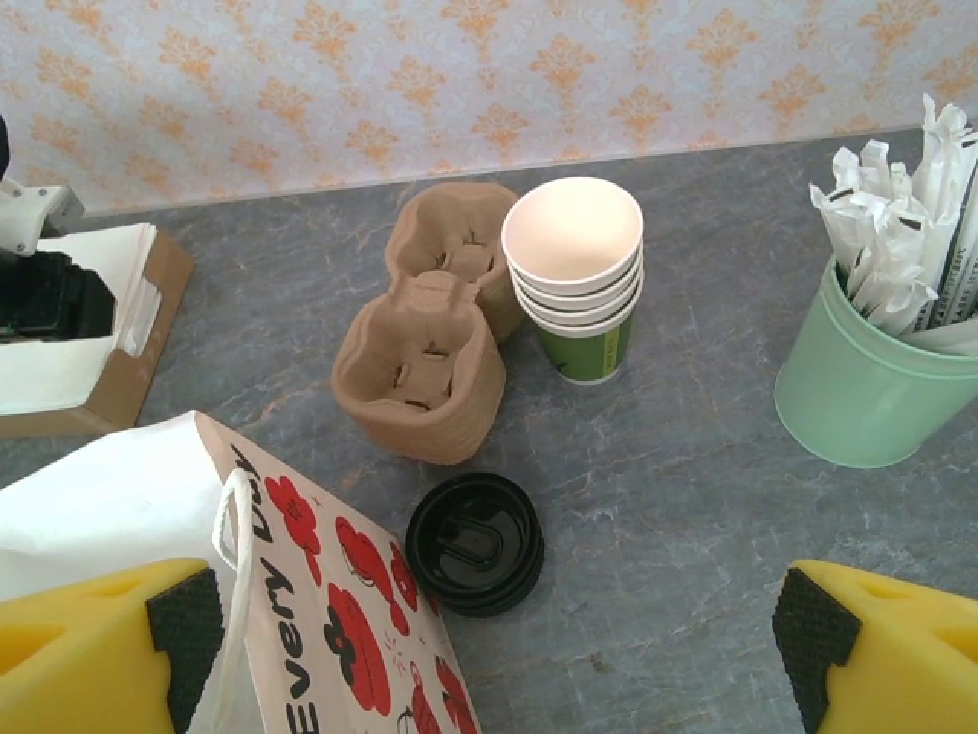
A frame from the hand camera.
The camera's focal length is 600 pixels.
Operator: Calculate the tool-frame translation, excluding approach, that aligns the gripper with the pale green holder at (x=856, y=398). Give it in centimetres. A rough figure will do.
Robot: right: 22 centimetres / down: 10 centimetres
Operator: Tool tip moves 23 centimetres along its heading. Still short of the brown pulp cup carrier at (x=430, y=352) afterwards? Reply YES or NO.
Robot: YES
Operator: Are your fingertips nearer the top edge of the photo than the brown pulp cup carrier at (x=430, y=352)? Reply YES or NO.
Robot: NO
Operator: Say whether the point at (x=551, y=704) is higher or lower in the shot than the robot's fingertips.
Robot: lower
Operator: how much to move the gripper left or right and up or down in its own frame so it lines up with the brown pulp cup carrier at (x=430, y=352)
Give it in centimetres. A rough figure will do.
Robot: left: 5 centimetres / down: 12 centimetres
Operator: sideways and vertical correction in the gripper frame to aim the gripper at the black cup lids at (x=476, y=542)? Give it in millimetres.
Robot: left: 14 millimetres / down: 221 millimetres
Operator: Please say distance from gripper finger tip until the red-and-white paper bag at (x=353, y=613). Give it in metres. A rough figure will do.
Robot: 0.20 metres
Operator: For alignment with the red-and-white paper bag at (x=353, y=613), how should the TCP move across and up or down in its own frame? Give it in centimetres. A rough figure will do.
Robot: left: 6 centimetres / down: 15 centimetres
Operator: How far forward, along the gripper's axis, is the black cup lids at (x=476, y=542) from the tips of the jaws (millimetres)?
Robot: 249 millimetres
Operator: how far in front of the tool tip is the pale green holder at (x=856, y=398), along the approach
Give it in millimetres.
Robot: 242 millimetres
